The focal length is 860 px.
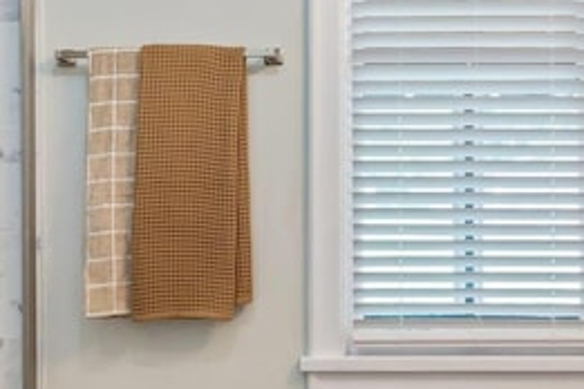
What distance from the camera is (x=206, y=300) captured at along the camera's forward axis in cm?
240

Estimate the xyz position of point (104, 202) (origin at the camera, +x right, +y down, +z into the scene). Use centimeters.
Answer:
(-51, 2, 247)

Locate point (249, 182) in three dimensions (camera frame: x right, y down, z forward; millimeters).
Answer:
(-116, -36, 2504)

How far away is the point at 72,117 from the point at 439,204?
109cm

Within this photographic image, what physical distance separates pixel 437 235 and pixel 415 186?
6.1 inches

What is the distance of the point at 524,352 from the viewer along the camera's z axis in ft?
7.90

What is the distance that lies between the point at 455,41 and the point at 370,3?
269 millimetres

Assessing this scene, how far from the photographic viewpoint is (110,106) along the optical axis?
2482 millimetres

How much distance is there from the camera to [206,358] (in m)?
2.53

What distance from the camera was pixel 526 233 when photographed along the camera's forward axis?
242cm

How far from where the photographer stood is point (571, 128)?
7.85ft

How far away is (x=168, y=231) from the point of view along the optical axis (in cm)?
242

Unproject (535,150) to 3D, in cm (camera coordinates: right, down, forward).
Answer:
(70, -13, 241)

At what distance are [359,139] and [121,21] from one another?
765 mm

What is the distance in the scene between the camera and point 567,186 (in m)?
2.40

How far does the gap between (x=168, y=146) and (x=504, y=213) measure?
0.96 meters

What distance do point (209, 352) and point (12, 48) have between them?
102cm

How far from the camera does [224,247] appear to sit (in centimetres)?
241
